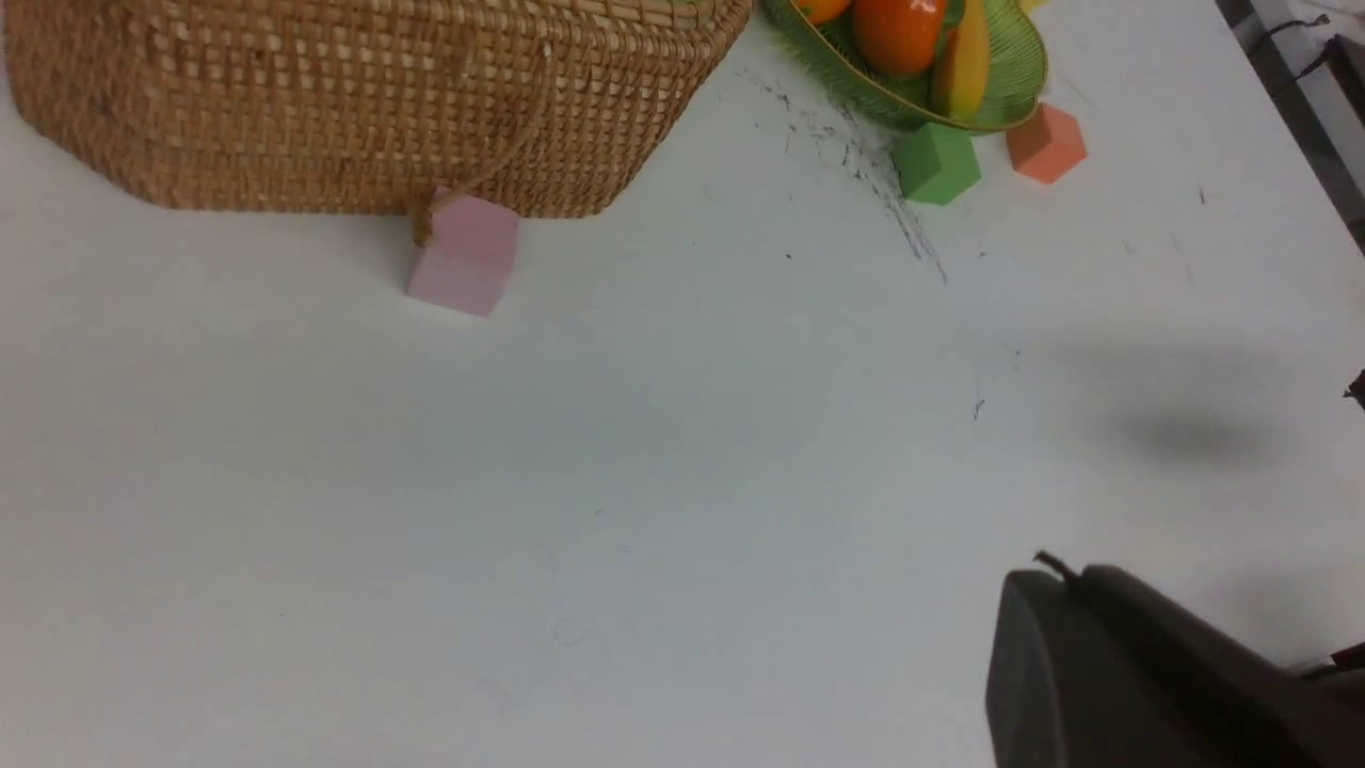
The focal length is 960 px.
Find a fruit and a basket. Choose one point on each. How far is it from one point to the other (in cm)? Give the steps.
Fruit: at (902, 49), depth ≈ 62.4 cm
Basket: at (243, 105), depth ≈ 34.0 cm
Gap across the image ≈ 31.9 cm
Depth gap = 62.4 - 34.0 = 28.4 cm
Distance = √(gap across the image² + depth gap²) = √(31.9² + 28.4²) = 42.7 cm
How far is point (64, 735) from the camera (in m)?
0.286
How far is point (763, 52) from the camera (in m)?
0.632
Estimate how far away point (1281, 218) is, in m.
0.917
